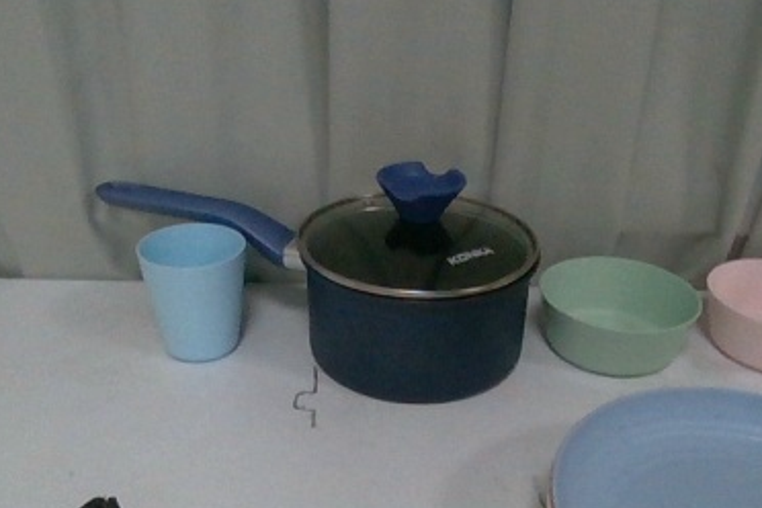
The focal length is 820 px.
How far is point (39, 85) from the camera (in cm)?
58.4
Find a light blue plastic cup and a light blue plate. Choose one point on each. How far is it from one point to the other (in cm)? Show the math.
Light blue plastic cup: at (197, 275), depth ≈ 54.8 cm
Light blue plate: at (681, 486), depth ≈ 47.2 cm
Difference across the image ≈ 32.1 cm
Depth difference = 54.8 − 47.2 = 7.6 cm
Total distance = √(difference across the image² + depth difference²) = √(32.1² + 7.6²) = 33.0 cm
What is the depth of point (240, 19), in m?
0.565
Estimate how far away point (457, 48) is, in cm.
56.9
